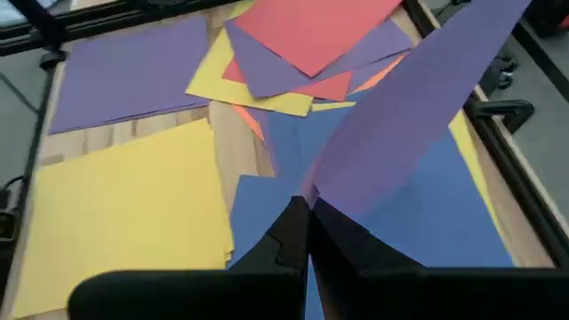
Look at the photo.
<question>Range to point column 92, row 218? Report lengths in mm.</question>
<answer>437 mm</answer>
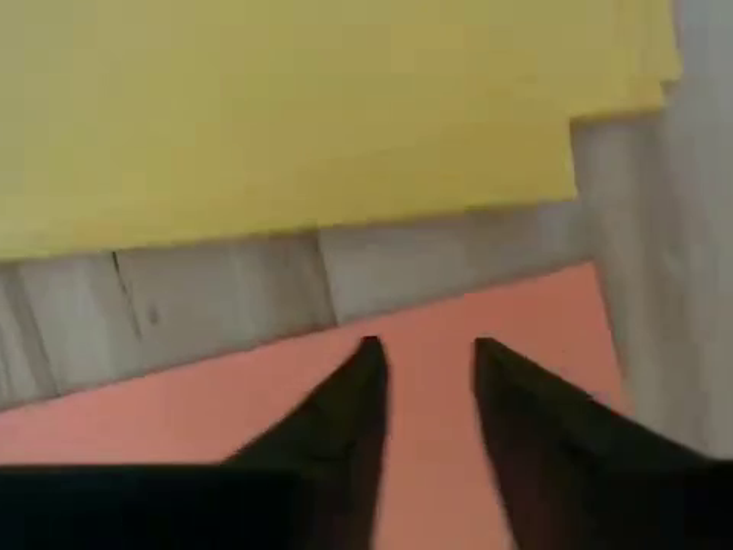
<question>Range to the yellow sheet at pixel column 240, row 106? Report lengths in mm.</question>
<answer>155 mm</answer>
